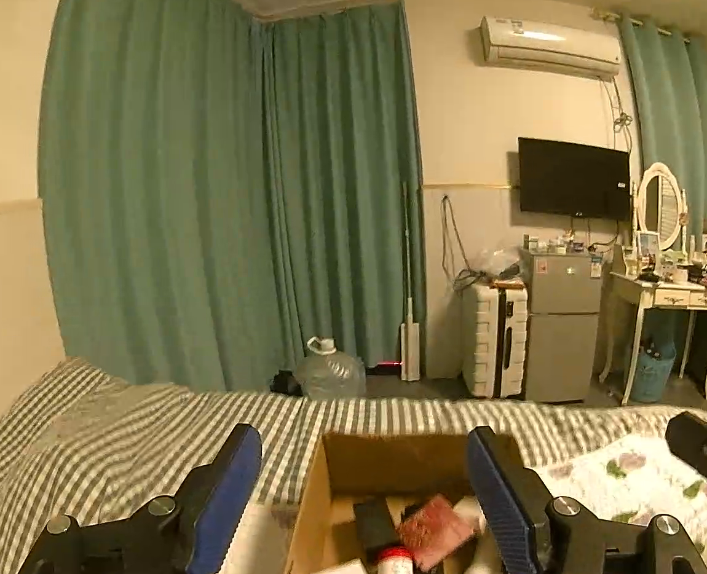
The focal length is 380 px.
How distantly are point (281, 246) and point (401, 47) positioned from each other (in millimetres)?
1476

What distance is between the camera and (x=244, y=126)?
6.411 ft

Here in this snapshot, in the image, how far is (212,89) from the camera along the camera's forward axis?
1.582 m

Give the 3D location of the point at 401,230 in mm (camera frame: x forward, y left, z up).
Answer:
(2240, -285, 342)

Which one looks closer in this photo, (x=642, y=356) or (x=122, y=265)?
(x=122, y=265)

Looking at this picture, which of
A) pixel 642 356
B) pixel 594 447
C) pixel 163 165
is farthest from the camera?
pixel 642 356

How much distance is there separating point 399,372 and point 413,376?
0.104m

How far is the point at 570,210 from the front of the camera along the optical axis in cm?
189.8

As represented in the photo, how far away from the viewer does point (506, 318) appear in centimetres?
172.8

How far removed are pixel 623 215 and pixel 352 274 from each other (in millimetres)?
1734

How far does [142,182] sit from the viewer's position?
119.0 cm

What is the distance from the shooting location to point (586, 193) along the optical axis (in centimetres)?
185.4

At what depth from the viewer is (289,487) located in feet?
1.432

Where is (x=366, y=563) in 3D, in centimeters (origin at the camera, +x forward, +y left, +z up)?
(32.3, -1.2, -29.1)

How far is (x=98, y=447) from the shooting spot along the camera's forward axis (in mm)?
414

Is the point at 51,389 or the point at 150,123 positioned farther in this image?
the point at 150,123

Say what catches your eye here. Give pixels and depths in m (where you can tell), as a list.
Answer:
- water jug (327, 372)
- red cap (395, 552): 0.309 m
- grey checked sheet (67, 441): 0.394 m
- small fridge (562, 325): 1.709 m
- open cardboard box (339, 460): 0.398 m
- white suitcase (493, 338): 1.757 m

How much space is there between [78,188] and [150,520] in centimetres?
118.2
